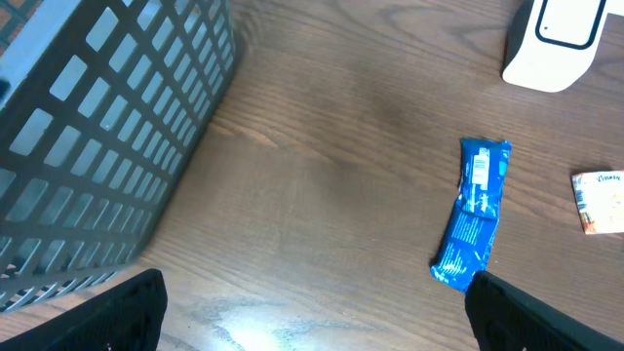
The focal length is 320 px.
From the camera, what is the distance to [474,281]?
93mm

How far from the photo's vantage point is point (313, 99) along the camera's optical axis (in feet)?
1.454

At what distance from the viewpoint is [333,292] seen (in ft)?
1.230

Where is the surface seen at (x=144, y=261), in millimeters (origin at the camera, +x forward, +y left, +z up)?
(383, 207, -104)

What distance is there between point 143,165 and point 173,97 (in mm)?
71

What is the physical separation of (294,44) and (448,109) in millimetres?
240

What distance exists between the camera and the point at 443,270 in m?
0.367

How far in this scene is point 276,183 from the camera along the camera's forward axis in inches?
16.17

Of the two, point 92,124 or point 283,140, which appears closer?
point 92,124

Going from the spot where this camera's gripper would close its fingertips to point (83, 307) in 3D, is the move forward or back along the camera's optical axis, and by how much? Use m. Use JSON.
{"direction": "back", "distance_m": 0.025}

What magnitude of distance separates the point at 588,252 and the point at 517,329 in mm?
432

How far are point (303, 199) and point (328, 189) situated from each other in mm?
34

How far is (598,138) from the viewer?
1.402 feet

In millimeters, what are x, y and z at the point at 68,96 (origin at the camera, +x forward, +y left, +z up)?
(182, 143, 47)

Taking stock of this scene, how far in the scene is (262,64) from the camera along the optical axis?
18.05 inches

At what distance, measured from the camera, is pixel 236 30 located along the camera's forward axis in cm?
47.4

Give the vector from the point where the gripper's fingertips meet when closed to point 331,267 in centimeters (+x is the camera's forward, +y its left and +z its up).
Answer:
(28.8, -2.1, -7.6)

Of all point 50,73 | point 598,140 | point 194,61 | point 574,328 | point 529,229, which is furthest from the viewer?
point 598,140

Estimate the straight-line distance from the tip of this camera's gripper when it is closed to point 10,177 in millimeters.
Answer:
180

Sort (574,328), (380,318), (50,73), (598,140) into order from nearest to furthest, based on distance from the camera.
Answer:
(574,328) → (50,73) → (380,318) → (598,140)

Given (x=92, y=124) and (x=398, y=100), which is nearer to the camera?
(x=92, y=124)

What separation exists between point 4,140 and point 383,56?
0.429m

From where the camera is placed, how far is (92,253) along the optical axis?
0.898 feet

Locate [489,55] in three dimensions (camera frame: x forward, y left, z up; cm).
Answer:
(46.3, -25.8, 17.9)

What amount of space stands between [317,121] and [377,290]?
0.754 ft

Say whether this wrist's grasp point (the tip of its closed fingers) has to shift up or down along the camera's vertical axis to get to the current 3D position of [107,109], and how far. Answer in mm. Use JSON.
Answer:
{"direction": "up", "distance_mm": 81}
